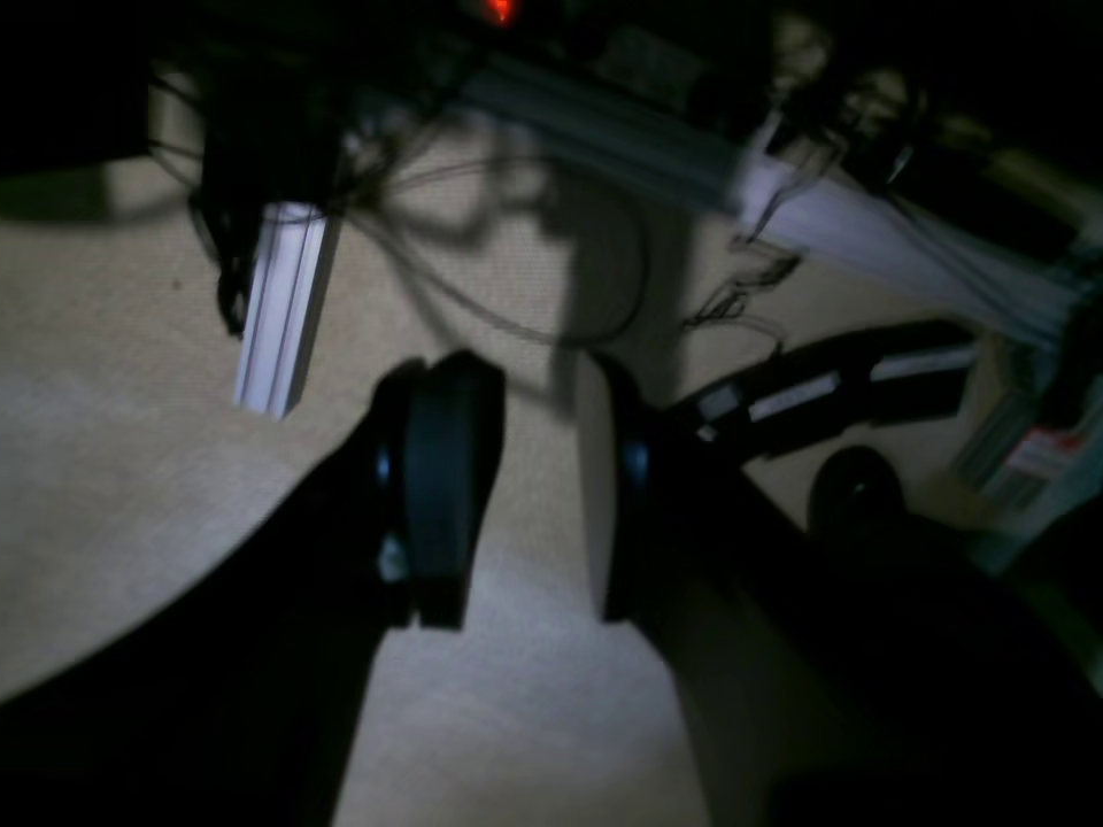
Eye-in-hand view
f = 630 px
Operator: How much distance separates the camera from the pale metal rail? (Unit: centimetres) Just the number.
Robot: 53.4
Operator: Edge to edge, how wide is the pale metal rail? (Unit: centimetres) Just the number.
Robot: 6.1
